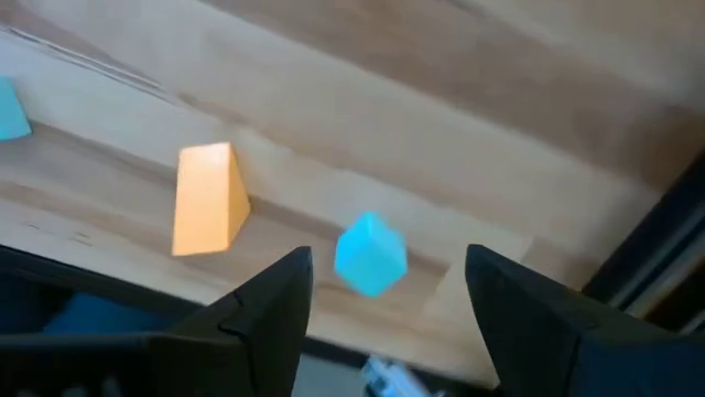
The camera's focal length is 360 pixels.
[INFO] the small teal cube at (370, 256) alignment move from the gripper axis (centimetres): left: 1, down: 4
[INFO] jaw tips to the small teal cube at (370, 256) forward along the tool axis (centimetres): 7
